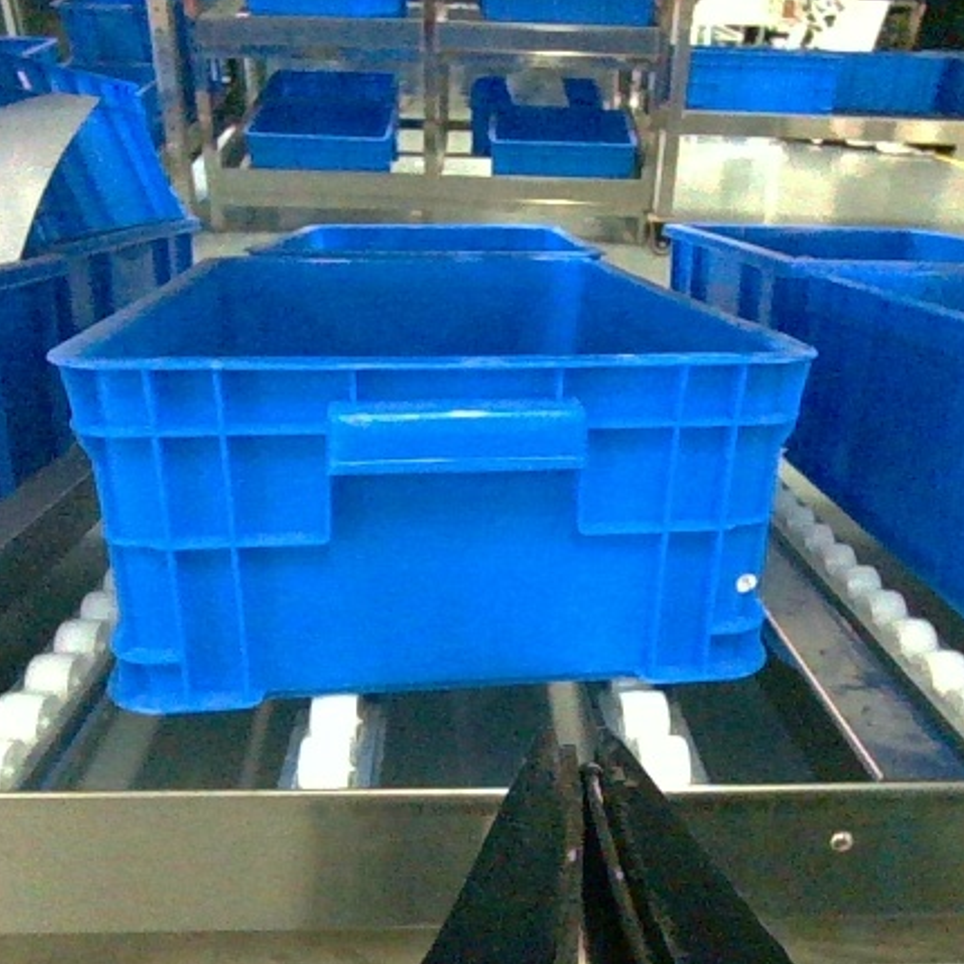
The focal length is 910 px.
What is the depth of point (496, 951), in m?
0.065
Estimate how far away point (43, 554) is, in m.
0.584
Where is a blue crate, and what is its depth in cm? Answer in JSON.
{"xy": [384, 474], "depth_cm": 37.8}
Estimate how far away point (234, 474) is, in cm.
36.9
